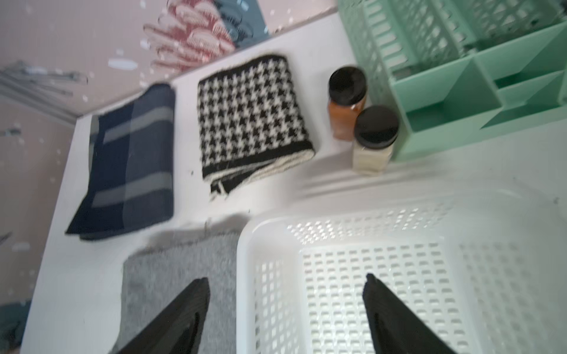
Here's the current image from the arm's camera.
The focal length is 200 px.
Find the distance between the spot at x=290, y=329 and the camera. -> 9.5 inches
Guess how far the spot at x=178, y=175 is from the lens. -> 15.9 inches
what is distance of the spot at x=422, y=54 to the camera -> 11.3 inches
Give me the direct distance from the spot at x=290, y=329 to the spot at x=197, y=210. -> 9.4 inches
please estimate depth for the spot at x=279, y=167 -> 12.8 inches
Say whether the spot at x=234, y=228 is located less than 9 inches from the camera that shot this. -> No
Distance of the spot at x=197, y=210 from the lens? -> 14.4 inches
The spot at x=244, y=195 closer than 20 inches to the lens? -> Yes
